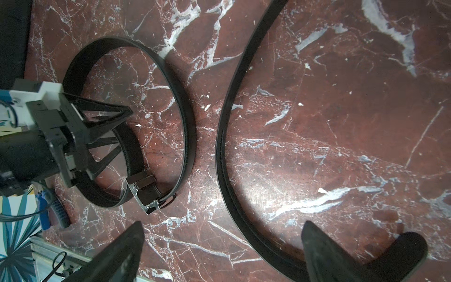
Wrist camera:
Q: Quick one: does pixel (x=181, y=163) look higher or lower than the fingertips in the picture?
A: Pixel (x=181, y=163) is higher in the picture.
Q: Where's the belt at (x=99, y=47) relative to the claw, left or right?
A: Left for the belt at (x=99, y=47).
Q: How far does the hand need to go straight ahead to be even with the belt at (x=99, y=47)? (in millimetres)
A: Approx. 257mm.
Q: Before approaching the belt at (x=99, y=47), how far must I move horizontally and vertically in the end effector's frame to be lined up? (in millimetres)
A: Move 222mm left and 98mm up.
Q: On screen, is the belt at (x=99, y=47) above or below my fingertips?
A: In the picture, the belt at (x=99, y=47) is above the fingertips.
